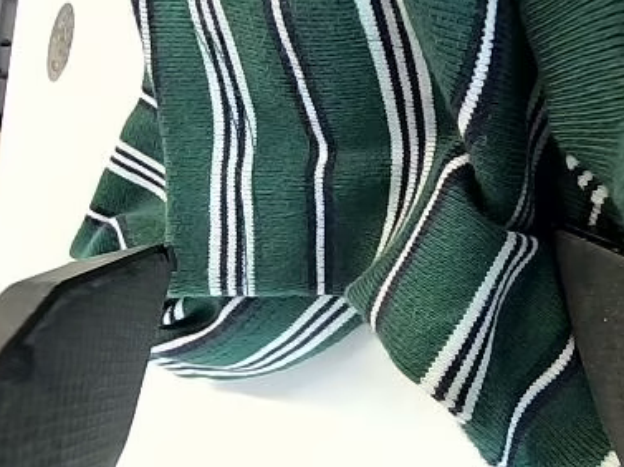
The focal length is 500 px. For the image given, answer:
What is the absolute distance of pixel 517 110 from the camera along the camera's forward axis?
83mm

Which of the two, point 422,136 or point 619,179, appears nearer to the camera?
point 619,179

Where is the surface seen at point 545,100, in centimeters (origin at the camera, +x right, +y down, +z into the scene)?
(3.9, -2.2, 8.2)

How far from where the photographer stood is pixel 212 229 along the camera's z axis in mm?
118

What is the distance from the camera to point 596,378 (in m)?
0.080

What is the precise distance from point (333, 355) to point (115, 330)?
0.263 ft

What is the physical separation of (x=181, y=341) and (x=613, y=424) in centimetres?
10.4

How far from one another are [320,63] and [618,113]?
2.20 inches

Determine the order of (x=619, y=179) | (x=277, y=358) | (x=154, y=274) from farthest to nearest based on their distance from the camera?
(x=277, y=358)
(x=154, y=274)
(x=619, y=179)

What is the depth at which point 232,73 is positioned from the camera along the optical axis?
0.372ft

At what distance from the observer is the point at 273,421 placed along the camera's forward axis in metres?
0.165

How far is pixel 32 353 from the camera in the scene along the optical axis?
0.197 feet

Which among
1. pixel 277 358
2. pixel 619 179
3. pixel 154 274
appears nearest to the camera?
pixel 619 179

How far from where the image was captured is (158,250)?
9.5 cm

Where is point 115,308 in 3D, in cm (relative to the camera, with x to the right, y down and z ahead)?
(-3.0, 1.2, 7.8)

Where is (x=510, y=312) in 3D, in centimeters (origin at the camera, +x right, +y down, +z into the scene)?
(3.6, 1.4, 8.9)

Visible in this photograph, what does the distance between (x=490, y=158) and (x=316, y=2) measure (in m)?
0.045

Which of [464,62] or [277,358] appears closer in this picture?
[464,62]

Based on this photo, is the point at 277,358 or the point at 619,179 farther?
the point at 277,358

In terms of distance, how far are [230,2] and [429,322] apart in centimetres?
7.9

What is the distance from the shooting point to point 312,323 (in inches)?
5.25

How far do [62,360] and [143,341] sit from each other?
2.3 cm

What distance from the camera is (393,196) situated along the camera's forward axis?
10.5 cm
